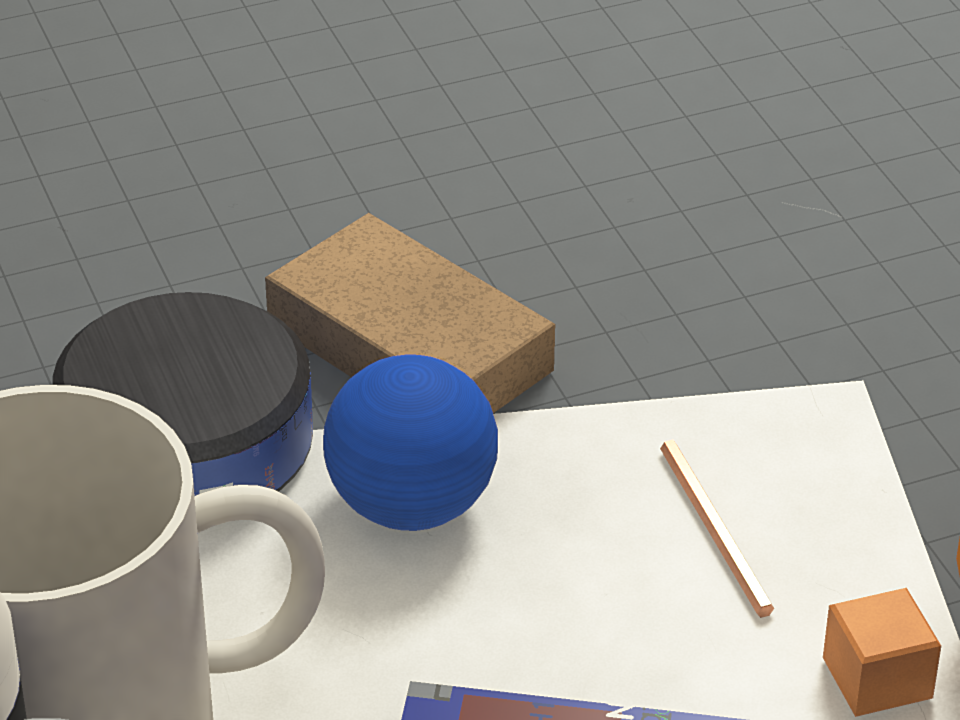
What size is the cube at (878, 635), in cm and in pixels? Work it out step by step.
Physical size ~ 3.4 cm
Edges: (869, 596), (895, 706)
Size in pixels = sqrt((895 - 869)**2 + (706 - 596)**2) = 113 px
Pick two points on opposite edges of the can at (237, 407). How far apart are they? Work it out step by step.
Physical size ~ 8.4 cm
Edges: (112, 310), (305, 460)
Size in pixels = sqrt((305 - 112)**2 + (460 - 310)**2) = 244 px
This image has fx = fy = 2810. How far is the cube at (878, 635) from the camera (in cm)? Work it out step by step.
Distance from the camera = focal length * physical size / size in pixels = 2810 * 3.4 / 113 = 84.5 cm
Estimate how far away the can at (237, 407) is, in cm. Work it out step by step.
Distance from the camera = focal length * physical size / size in pixels = 2810 * 8.4 / 244 = 96.7 cm
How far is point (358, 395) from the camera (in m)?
0.891
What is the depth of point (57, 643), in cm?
76.0
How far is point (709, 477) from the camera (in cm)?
93.9
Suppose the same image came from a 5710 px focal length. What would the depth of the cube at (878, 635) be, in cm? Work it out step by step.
Distance from the camera = focal length * physical size / size in pixels = 5710 * 3.4 / 113 = 171.8 cm
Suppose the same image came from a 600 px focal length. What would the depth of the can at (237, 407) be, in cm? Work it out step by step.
Distance from the camera = focal length * physical size / size in pixels = 600 * 8.4 / 244 = 20.7 cm
